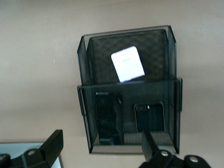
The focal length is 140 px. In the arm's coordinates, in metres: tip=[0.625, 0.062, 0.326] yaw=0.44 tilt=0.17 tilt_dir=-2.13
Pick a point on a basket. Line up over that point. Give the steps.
Basket: at (126, 84)
Spot straight below the gripper: (121, 82)
Offset right in the image ~ 0.021 m
Offset up in the image ~ 0.026 m
Image right, in the arm's axes = (cos(yaw), sin(yaw)) = (cos(0.44), sin(0.44)) = (0.905, 0.426)
Image up, in the arm's axes = (-sin(yaw), cos(yaw)) = (-0.426, 0.905)
Move = offset right * image right + offset up * image up = 0.021 * (0.905, 0.426) + 0.026 * (-0.426, 0.905) = (0.008, 0.032) m
Goal = tip + move = (0.625, 0.062) + (0.008, 0.032) = (0.633, 0.094) m
Distance to move = sqrt(0.008**2 + 0.032**2) = 0.033 m
Already lined up (within 0.02 m)? 0.033 >= 0.02, so no
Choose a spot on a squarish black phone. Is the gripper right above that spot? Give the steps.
Squarish black phone: at (149, 117)
Spot straight below the gripper: (121, 82)
Offset right in the image ~ 0.082 m
Offset up in the image ~ -0.063 m
Image right, in the arm's axes = (cos(yaw), sin(yaw)) = (cos(0.44), sin(0.44)) = (0.905, 0.426)
Image up, in the arm's axes = (-sin(yaw), cos(yaw)) = (-0.426, 0.905)
Move = offset right * image right + offset up * image up = 0.082 * (0.905, 0.426) + (-0.063) * (-0.426, 0.905) = (0.101, -0.022) m
Goal = tip + move = (0.625, 0.062) + (0.101, -0.022) = (0.726, 0.040) m
Distance to move = sqrt(0.101**2 + (-0.022)**2) = 0.103 m
Lined up (within 0.02 m)? 0.103 >= 0.02, so no
